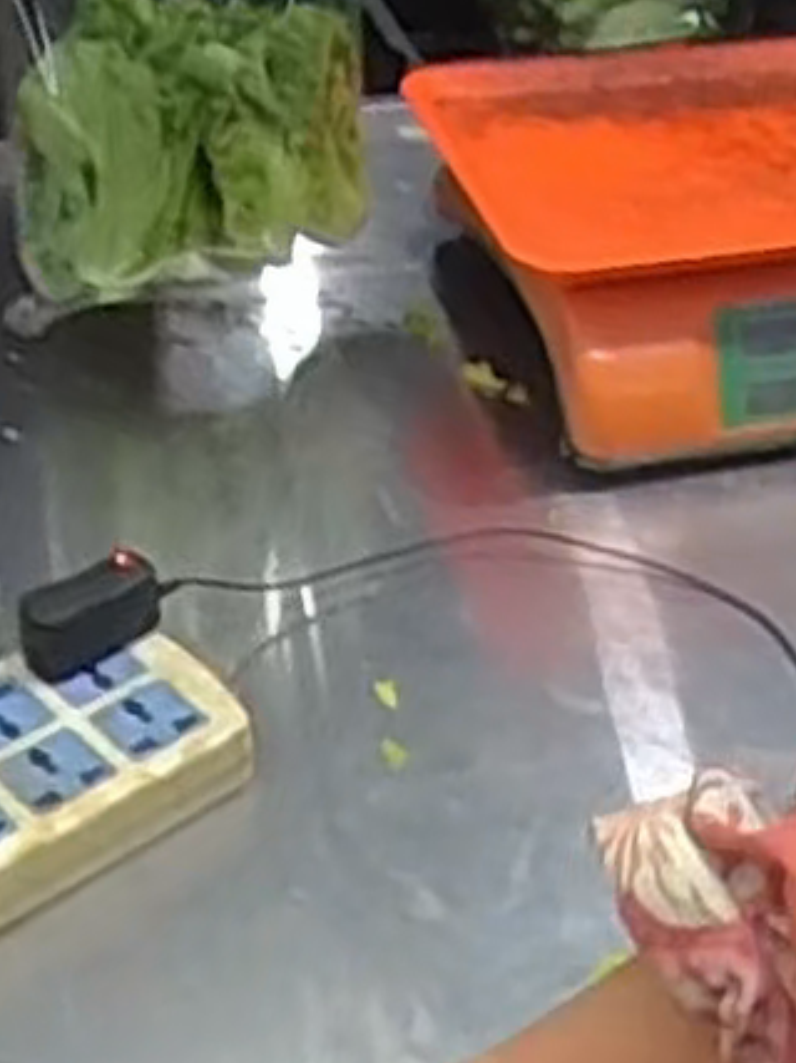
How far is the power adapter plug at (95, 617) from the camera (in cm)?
72.0
